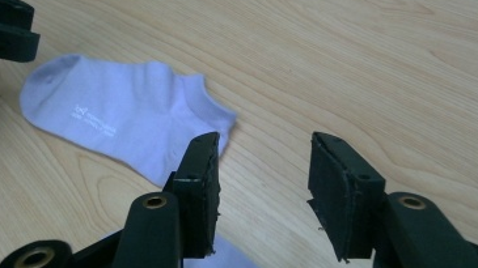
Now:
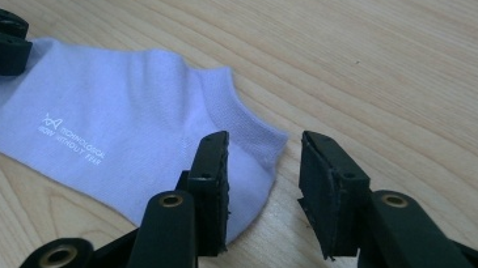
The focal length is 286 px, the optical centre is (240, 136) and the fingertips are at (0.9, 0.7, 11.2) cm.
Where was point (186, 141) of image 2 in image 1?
[171, 120]
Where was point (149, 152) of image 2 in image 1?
[147, 127]
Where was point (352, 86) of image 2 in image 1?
[285, 86]
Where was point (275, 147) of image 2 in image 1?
[228, 121]
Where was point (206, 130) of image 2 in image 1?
[185, 113]
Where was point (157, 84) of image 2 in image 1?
[153, 84]
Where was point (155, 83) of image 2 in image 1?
[151, 83]
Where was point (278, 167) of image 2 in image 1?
[230, 135]
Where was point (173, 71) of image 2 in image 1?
[164, 75]
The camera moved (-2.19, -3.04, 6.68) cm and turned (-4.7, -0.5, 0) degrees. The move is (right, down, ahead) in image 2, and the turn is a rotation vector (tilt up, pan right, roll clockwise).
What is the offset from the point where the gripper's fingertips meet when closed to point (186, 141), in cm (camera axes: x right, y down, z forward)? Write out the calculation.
In image 1: (171, 120)
Lens distortion: small
Without the rotation = (171, 120) rotated by (4.7, 0.5, 0) degrees = (173, 96)
Shift in y = 96 - 141 = -45 px
Pixels from centre = 96 - 136 = -40 px
Depth = (focal length * move down - pixels from centre * move ahead) / shift = (286 * (-3.04) - (-40) * 6.68) / (-45) = (-869.44 - (-267.2)) / (-45) = -602.24 / (-45) = 13.4 cm
Right of the camera = (x - centre x) * depth / focal length = (186 - 240) * 13.4 / 286 = -2.5 cm
Down from the camera = (y - centre y) * depth / focal length = (141 - 136) * 13.4 / 286 = 0.2 cm
Offset = (right, down, depth) - fingertips = (-2.5, 0.2, 13.4) - (0.9, 0.7, 11.2) = (-3.4, -0.5, 2.2) cm
Between the fingers? no
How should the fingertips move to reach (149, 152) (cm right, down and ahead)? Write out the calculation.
In image 1: (147, 127)
Lens distortion: small
Without the rotation = (147, 127) rotated by (4.7, 0.5, 0) degrees = (149, 103)
Shift in y = 103 - 152 = -49 px
Pixels from centre = 103 - 136 = -33 px
Depth = (focal length * move down - pixels from centre * move ahead) / shift = (286 * (-3.04) - (-33) * 6.68) / (-49) = (-869.44 - (-220.44)) / (-49) = -649 / (-49) = 13.2 cm
Right of the camera = (x - centre x) * depth / focal length = (149 - 240) * 13.2 / 286 = -4.2 cm
Down from the camera = (y - centre y) * depth / focal length = (152 - 136) * 13.2 / 286 = 0.7 cm
Offset = (right, down, depth) - fingertips = (-4.2, 0.7, 13.2) - (0.9, 0.7, 11.2) = (-5.1, 0.0, 2.0) cm
Between the fingers? no
